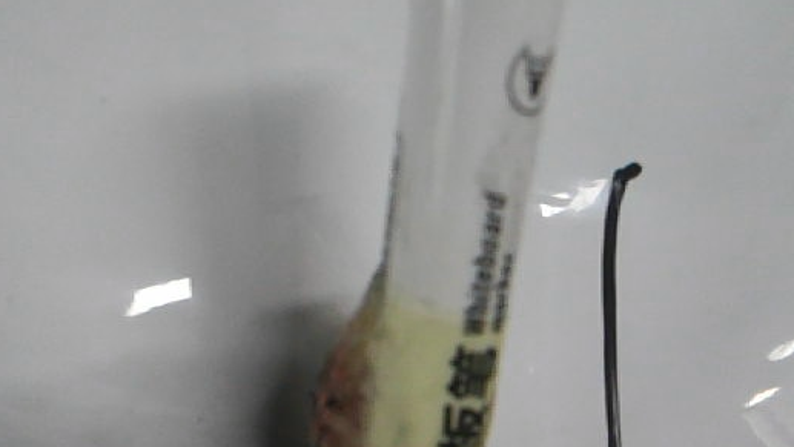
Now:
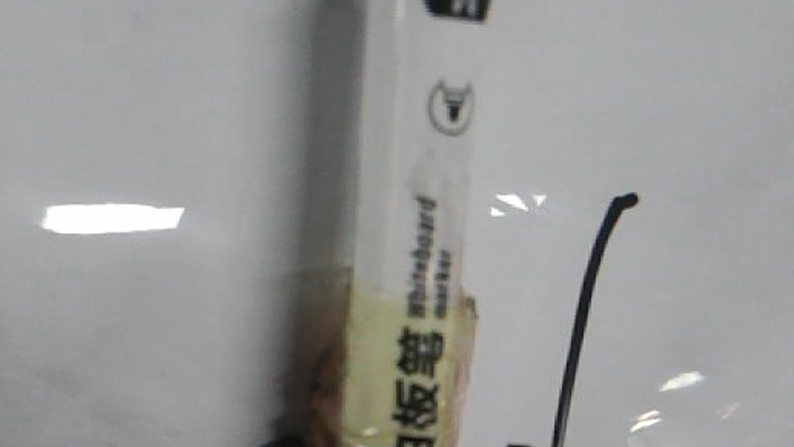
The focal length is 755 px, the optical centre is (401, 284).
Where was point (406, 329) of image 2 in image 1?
moved
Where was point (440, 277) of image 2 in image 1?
moved
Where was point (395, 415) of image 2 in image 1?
moved
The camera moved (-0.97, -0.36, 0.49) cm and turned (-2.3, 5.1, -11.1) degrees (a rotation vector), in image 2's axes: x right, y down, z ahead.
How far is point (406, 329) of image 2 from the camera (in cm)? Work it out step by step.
In image 1: it moved, so can't triangulate
Depth by eye ~ 9.0 cm
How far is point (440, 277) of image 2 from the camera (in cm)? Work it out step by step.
In image 1: it moved, so can't triangulate
Depth by eye ~ 9.0 cm
